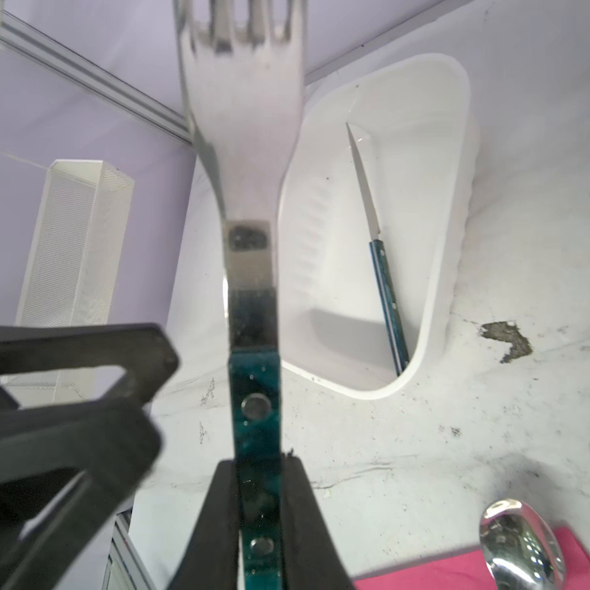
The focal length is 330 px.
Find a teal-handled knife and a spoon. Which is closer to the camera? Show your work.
Teal-handled knife: pixel (378, 250), depth ~ 29.5 cm
Spoon: pixel (516, 535), depth ~ 19.2 cm
Comparison: 19.2 < 29.5
Closer: spoon
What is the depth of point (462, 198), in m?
0.23
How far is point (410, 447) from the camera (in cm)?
26.8
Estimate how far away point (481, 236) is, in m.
0.26
